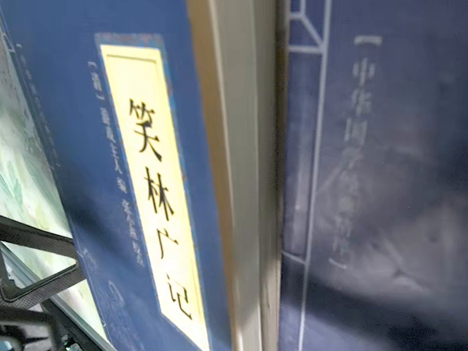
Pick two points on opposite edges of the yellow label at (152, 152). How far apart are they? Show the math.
Real span ≈ 8.7 cm
Edges: (129, 46), (195, 344)
Span in the image = √((195 − 129)² + (344 − 46)²) = 305 px
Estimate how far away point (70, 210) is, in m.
0.165
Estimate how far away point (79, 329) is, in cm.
35.0
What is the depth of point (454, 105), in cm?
5.6
